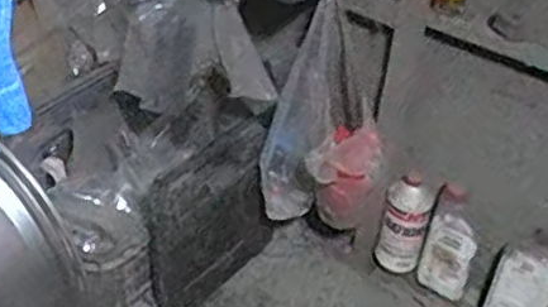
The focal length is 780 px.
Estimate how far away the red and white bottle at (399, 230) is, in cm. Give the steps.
Edges: (416, 176), (389, 273)
Physical size ~ 19.4 cm
Apparent size = sqrt((416 - 389)**2 + (273 - 176)**2) = 101 px
Distance = focal length * physical size / apparent size = 780 * 19.4 / 101 = 149.8 cm
